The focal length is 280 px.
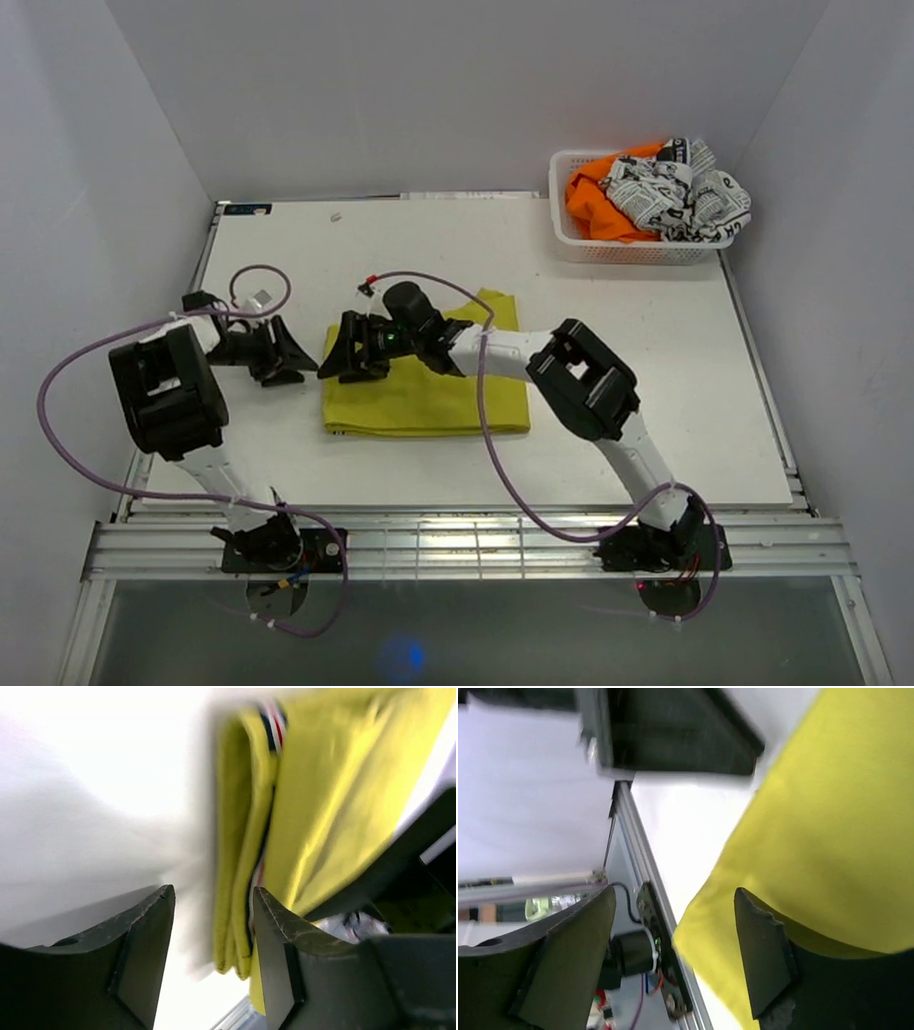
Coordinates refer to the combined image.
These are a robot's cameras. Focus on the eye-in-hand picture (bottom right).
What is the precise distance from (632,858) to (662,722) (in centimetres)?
37.3

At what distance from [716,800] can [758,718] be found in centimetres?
8.1

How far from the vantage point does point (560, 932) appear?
0.281 ft

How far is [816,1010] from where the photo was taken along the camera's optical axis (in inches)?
2.41

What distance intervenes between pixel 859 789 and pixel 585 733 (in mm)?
150

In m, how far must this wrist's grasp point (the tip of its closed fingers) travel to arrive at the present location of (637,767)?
0.078

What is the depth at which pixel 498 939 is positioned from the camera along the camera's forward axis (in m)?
0.080

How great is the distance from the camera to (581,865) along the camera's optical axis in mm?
693

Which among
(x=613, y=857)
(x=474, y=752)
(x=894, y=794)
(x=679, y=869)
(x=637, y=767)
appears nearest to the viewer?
(x=894, y=794)

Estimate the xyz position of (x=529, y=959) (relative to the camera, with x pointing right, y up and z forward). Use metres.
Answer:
(-0.038, -0.024, 0.067)

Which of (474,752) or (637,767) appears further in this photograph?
(474,752)

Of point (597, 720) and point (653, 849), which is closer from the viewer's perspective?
point (597, 720)

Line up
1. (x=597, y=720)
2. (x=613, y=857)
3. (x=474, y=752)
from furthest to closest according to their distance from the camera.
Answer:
(x=613, y=857), (x=474, y=752), (x=597, y=720)

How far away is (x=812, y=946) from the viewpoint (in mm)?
73

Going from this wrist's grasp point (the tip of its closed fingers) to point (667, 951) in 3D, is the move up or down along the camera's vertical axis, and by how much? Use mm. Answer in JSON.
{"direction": "down", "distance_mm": 104}

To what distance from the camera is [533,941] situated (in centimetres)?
7.6

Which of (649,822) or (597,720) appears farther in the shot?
(649,822)

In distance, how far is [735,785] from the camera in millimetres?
239

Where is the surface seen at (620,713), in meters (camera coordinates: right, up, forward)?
(-0.035, 0.081, 0.149)

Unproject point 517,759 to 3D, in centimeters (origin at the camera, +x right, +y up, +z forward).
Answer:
(-26.6, 16.3, 43.4)

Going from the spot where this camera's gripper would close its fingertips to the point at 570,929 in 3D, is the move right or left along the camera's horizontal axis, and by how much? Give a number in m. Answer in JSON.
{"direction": "left", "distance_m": 0.032}

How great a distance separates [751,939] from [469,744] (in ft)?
1.583

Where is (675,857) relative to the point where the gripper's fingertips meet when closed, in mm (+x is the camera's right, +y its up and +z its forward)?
(-8, 23, 205)

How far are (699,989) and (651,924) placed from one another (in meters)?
0.127

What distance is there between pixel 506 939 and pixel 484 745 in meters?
0.447

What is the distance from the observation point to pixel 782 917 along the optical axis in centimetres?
10.2

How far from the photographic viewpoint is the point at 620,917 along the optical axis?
590 millimetres
